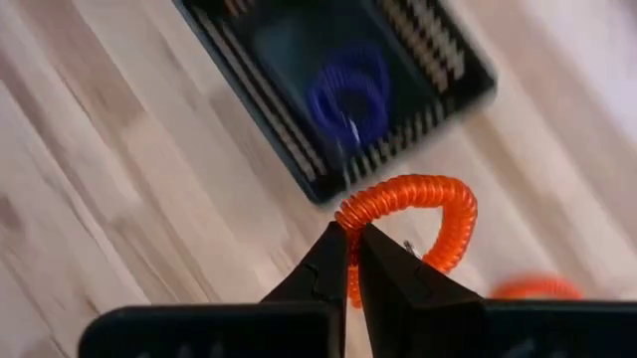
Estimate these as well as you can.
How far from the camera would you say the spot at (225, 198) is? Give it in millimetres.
about 240 millimetres
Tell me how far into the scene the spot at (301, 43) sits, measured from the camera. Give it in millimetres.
about 218 millimetres
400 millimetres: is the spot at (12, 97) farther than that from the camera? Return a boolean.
false
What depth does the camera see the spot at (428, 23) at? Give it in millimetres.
about 174 millimetres
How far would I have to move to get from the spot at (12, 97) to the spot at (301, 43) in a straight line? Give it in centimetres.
about 23.6 centimetres
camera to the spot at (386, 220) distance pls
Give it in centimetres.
about 22.0 centimetres
